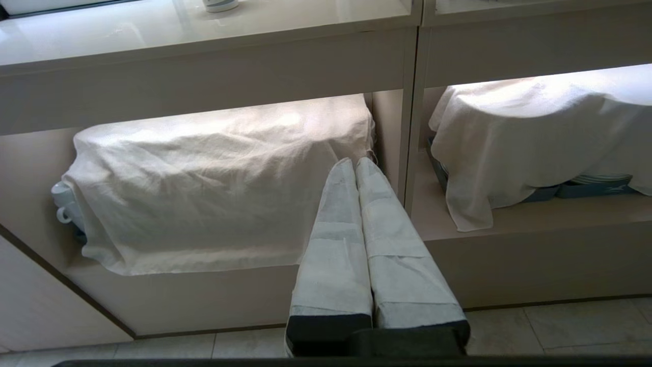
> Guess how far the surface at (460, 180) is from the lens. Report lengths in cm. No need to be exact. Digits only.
79
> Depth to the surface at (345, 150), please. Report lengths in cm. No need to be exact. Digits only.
72
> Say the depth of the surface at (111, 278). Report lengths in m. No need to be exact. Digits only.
0.81
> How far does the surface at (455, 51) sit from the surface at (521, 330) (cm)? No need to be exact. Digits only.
90
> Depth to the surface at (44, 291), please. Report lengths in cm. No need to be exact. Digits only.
81
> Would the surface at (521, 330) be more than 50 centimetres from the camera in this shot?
Yes
